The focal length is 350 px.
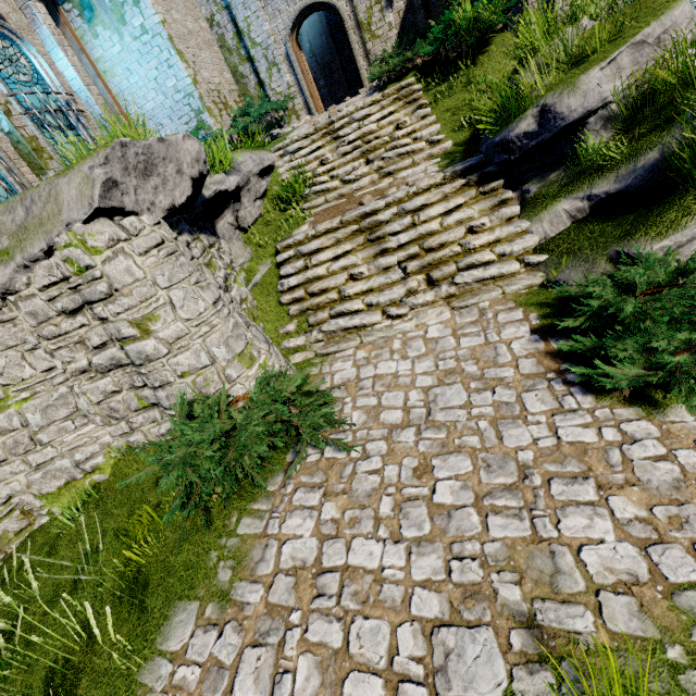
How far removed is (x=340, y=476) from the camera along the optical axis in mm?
4234

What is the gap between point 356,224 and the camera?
7.45 meters

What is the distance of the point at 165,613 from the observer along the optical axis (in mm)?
3547

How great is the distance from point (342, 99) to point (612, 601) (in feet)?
67.5

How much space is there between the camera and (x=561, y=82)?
17.9 ft

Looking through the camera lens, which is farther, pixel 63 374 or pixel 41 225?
pixel 63 374

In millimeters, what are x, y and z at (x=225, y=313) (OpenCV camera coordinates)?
(-1879, -526, 5344)

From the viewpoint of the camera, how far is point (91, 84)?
10.4 metres

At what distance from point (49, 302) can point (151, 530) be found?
3.51 meters

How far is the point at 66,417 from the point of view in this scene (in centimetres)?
562

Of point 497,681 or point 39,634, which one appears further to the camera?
point 39,634

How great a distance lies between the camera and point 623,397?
3.88m

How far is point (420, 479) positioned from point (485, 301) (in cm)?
328

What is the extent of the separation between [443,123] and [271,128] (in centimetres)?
683

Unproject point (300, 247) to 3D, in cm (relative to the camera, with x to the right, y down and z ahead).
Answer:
(-103, -220, 760)

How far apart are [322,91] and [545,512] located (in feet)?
65.4

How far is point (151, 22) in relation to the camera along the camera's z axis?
9.97 meters

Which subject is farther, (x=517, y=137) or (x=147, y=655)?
(x=517, y=137)

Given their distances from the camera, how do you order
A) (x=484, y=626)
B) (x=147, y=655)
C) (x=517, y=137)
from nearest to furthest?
(x=484, y=626)
(x=147, y=655)
(x=517, y=137)

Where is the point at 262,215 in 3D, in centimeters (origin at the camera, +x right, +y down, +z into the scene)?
(-225, -348, 916)

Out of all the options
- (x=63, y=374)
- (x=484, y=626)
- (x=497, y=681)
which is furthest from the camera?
(x=63, y=374)

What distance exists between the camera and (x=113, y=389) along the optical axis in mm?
5496

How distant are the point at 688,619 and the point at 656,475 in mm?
1139
